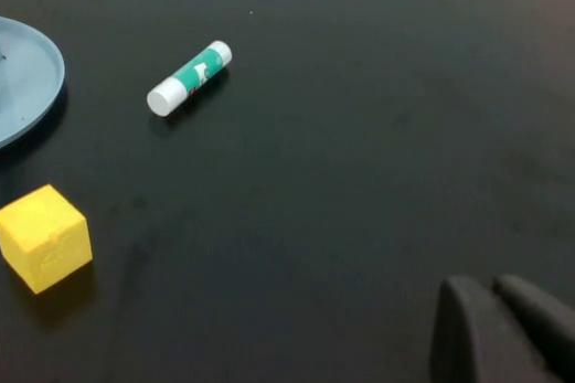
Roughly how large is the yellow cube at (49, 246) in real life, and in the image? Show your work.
Real span ~ 4.9 cm
Endpoints: (19, 197), (68, 275)
Span in the image = sqrt((68 - 19)**2 + (275 - 197)**2) = 92 px
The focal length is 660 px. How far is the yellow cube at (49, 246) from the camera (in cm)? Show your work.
Distance = focal length * real span / span in the image = 660 * 4.9 / 92 = 35.2 cm
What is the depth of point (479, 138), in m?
0.457
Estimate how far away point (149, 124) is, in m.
0.459
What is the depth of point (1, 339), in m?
0.329
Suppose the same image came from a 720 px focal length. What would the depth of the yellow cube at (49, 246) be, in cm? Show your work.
Distance = focal length * real span / span in the image = 720 * 4.9 / 92 = 38.3 cm
